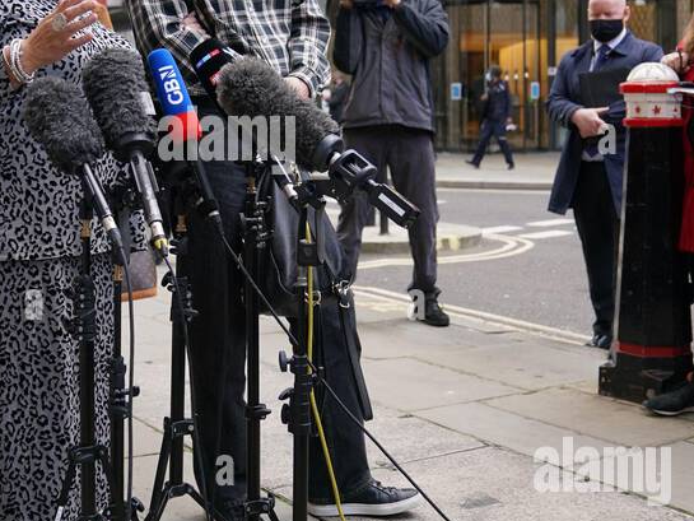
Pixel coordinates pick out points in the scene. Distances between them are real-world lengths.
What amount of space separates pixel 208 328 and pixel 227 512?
561mm

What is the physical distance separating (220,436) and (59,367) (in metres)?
0.76

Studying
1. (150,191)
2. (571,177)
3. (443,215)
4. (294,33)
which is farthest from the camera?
(443,215)

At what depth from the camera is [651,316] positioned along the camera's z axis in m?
5.81

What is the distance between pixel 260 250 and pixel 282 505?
1452 millimetres

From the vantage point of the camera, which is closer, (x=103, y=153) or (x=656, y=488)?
(x=103, y=153)

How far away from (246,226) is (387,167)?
446 cm

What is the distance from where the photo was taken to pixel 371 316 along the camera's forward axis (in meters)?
8.06

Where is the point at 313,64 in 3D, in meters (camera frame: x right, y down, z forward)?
(-0.11, -0.65, 4.06)

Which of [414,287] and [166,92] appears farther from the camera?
[414,287]

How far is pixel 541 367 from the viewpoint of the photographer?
21.7 feet

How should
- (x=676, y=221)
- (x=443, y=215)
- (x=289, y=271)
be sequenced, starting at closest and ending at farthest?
1. (x=289, y=271)
2. (x=676, y=221)
3. (x=443, y=215)

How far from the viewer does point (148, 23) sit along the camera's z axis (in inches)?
151

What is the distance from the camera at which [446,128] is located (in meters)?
26.9

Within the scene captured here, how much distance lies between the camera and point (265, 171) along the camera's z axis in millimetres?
3023

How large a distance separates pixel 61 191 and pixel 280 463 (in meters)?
1.93

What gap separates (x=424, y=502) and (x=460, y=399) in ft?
5.14

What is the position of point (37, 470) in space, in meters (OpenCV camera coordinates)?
(-0.81, 0.55, 3.21)

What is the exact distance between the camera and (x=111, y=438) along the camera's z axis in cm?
279

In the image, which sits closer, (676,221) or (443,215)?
(676,221)

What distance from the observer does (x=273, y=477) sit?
4673 mm

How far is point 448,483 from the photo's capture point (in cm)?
458

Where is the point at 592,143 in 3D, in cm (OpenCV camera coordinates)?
(134, -65, 693)
